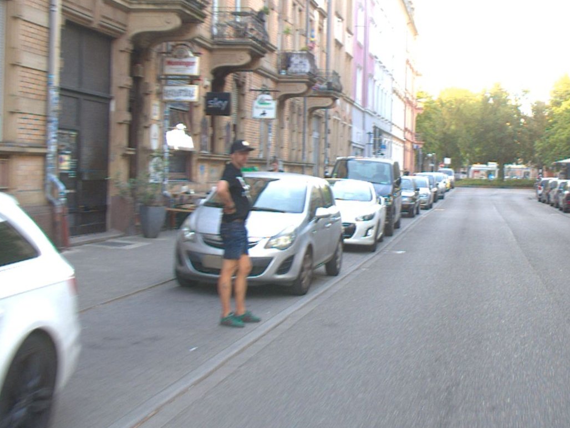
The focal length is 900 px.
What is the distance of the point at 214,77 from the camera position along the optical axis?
77.6ft

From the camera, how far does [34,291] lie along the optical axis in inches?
189

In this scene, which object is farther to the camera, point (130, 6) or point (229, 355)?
point (130, 6)

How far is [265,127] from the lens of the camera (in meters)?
30.3

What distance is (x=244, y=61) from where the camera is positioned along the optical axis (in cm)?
2332

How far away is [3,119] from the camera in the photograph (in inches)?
545

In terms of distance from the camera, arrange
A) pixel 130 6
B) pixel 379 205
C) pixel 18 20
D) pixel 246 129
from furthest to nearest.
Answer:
pixel 246 129 → pixel 379 205 → pixel 130 6 → pixel 18 20

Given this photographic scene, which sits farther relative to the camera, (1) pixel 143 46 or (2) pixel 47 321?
(1) pixel 143 46

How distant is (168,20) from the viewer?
1785cm

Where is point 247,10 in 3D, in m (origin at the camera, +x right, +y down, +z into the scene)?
(-1.12, -5.81, 26.88)

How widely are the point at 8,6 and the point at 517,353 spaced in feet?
31.2

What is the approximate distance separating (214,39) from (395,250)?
766 centimetres

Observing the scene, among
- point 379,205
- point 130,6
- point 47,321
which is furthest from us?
point 379,205

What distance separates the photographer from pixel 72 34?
52.7ft

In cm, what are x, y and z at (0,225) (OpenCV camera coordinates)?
(-146, 5, 480)

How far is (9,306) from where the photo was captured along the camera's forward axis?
455cm

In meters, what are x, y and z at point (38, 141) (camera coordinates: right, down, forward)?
(-3.87, -1.10, 14.56)

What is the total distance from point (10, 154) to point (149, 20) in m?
5.24

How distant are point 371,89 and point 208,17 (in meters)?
34.8

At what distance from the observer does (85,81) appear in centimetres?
1665

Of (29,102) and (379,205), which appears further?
(379,205)

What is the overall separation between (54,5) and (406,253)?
836cm

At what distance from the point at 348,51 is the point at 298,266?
37.5 m
